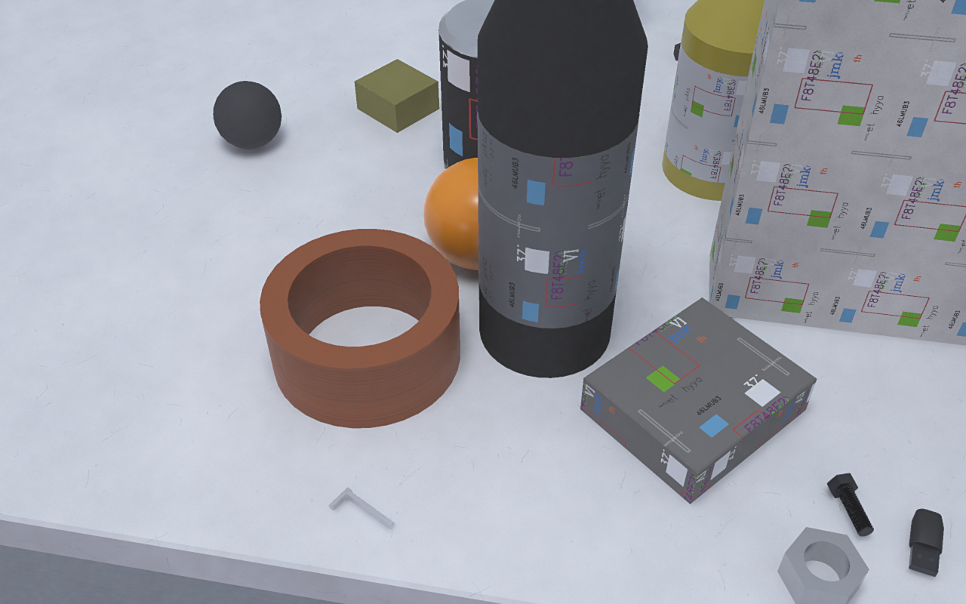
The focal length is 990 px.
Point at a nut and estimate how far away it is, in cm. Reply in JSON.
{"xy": [829, 554], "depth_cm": 46.0}
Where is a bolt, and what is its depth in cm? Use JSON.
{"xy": [850, 502], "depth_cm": 47.9}
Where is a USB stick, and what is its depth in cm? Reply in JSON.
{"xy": [926, 541], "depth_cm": 46.4}
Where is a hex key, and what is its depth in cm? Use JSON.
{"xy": [362, 506], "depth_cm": 48.5}
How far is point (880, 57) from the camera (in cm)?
45.0
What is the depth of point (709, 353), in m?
0.523
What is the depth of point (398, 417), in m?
0.523
